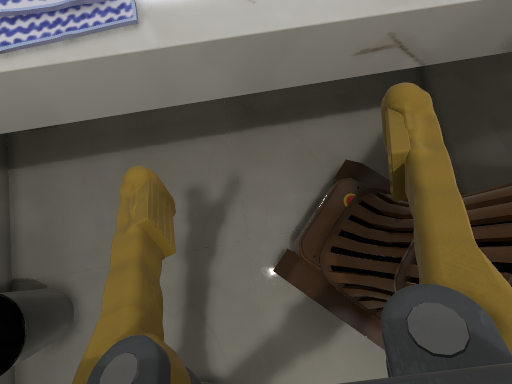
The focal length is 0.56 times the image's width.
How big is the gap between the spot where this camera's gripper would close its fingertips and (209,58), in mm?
314

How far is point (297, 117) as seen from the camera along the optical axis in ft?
3.766

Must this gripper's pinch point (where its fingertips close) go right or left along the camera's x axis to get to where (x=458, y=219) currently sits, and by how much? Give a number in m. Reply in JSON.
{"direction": "right", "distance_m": 0.042}

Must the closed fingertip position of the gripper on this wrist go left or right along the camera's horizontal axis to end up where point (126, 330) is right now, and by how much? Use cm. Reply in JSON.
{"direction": "left", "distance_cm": 3.7}

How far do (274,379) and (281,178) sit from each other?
0.684 metres

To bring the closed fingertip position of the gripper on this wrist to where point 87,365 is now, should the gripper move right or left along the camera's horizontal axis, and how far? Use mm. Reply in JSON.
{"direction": "left", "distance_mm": 45}

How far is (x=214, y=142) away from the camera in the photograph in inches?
44.21

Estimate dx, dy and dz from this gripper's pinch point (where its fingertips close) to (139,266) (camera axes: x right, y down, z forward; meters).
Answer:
(-0.042, 0.042, -0.039)

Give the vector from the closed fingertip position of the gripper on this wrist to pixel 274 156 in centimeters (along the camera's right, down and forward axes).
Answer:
(6.6, -11.7, 98.2)

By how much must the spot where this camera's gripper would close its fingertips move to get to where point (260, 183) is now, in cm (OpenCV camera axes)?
(1.3, -1.4, 96.1)

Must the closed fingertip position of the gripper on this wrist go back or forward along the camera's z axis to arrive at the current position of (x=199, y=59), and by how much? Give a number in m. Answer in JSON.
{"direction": "forward", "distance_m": 0.259}

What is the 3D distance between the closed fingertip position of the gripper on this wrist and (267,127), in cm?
103.1

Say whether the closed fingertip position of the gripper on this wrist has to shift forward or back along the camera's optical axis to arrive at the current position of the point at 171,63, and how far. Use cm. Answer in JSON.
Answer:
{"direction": "forward", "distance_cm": 25.6}

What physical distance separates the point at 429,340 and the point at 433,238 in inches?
0.98

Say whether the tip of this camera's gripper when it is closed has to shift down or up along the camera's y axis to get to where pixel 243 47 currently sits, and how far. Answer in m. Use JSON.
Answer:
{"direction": "up", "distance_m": 0.172}

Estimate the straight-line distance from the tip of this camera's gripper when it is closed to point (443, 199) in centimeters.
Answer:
7.7

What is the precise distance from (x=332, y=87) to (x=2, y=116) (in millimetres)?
1050

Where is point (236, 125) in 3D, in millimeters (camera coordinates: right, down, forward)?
(-75, -257, 1137)

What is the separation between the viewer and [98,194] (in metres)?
1.077

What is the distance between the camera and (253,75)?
1.487 feet
